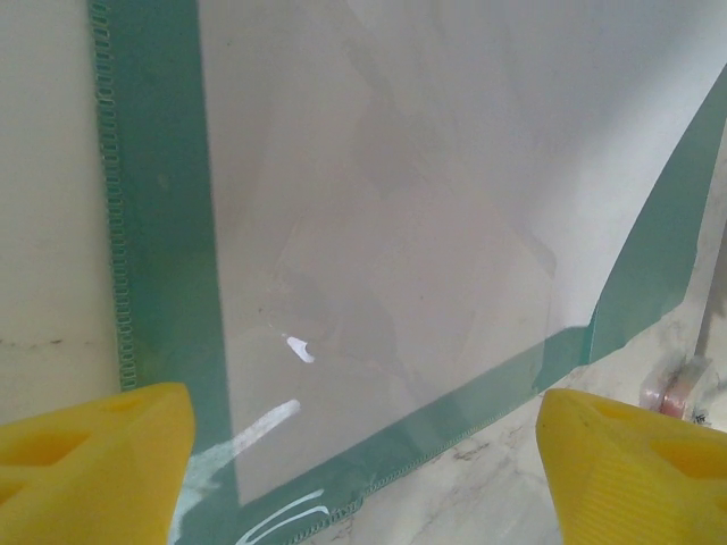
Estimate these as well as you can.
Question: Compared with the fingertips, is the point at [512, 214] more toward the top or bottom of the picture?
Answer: top

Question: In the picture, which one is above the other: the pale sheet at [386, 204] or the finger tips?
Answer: the pale sheet at [386, 204]

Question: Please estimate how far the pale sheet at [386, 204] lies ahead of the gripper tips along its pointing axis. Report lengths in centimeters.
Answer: 6.3 centimeters

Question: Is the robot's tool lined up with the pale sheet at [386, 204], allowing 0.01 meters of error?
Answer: no

